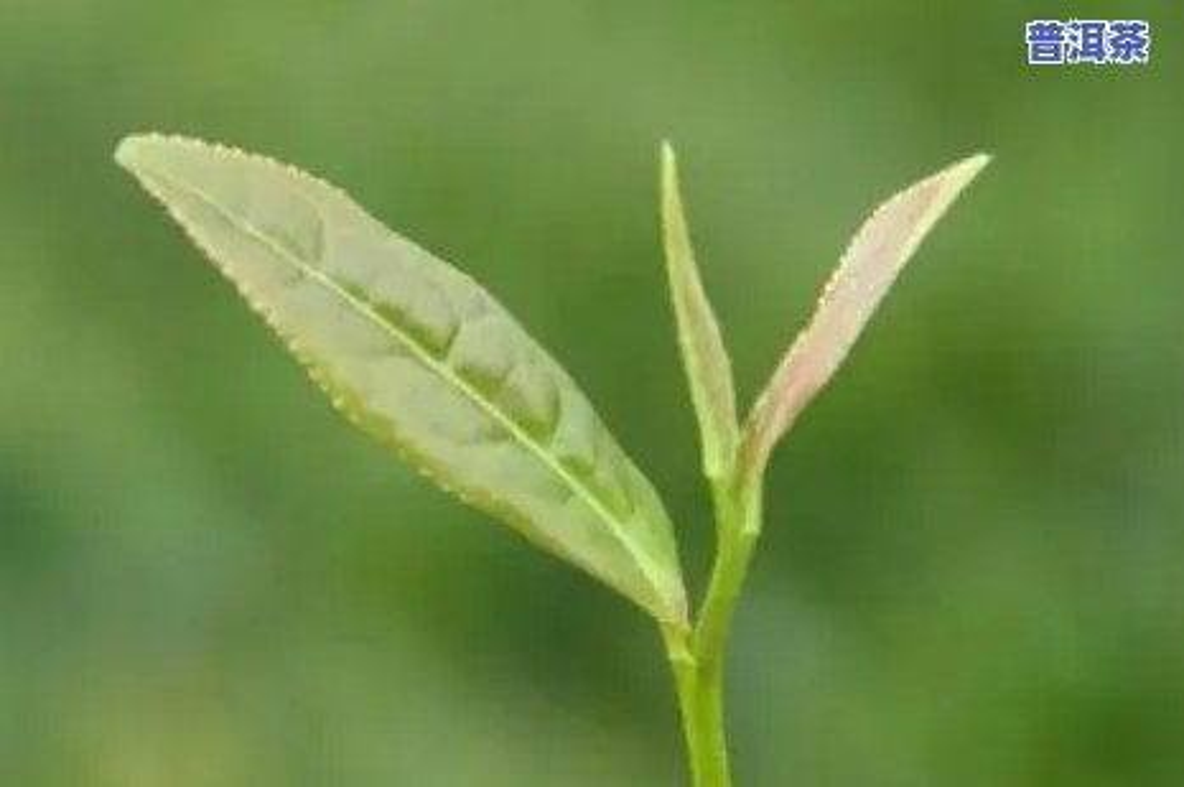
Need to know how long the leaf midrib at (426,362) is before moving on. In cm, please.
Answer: 4.1 cm.
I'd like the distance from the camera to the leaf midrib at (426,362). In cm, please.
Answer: 22.5 cm.
